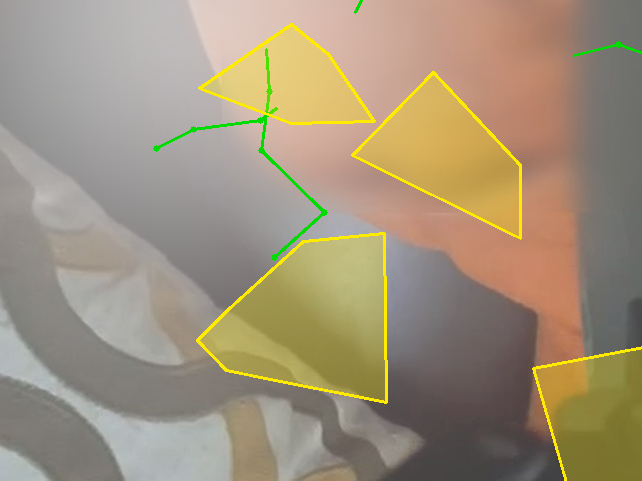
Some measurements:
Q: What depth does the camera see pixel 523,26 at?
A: Pixel 523,26 sits about 49.6 cm away.
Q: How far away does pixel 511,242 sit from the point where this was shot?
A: Around 52.5 cm.
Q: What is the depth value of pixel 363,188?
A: Its depth is about 53.7 cm.
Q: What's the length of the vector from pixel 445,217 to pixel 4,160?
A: Around 20.0 cm, point to point.
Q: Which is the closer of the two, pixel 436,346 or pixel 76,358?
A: Pixel 76,358 sits closer.
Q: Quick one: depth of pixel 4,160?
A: Close to 43.5 cm.
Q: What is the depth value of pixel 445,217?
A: 52.7 cm from the camera.
